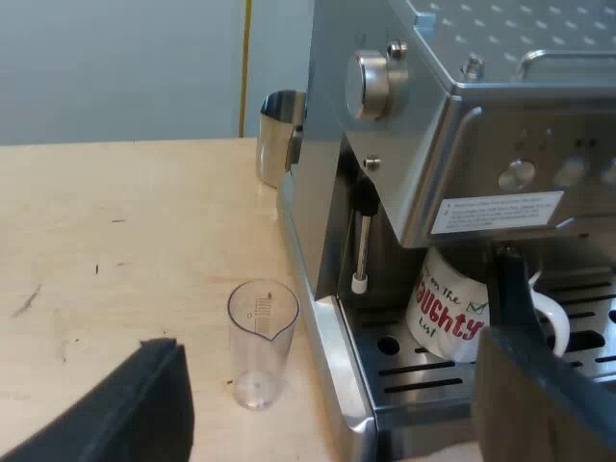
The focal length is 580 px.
Q: Estimate the camera's range to the metal jug @ (277, 135).
A: 0.637 m, roughly.
Q: What's the range from the camera to the steel espresso machine @ (423, 115)?
A: It's 0.277 m away.
Q: the depth at the white mug @ (446, 310)?
A: 0.440 m or so.
